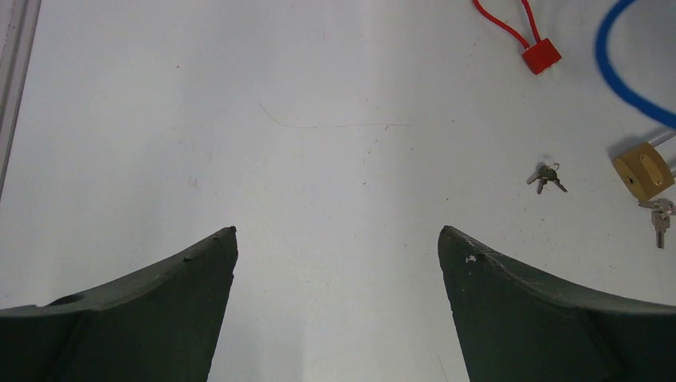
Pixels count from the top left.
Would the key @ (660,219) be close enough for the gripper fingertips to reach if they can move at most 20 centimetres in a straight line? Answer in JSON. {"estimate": false}
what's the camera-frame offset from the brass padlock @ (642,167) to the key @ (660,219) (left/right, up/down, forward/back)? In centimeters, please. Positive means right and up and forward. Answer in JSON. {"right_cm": 2.6, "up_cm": -5.9, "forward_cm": 0.7}
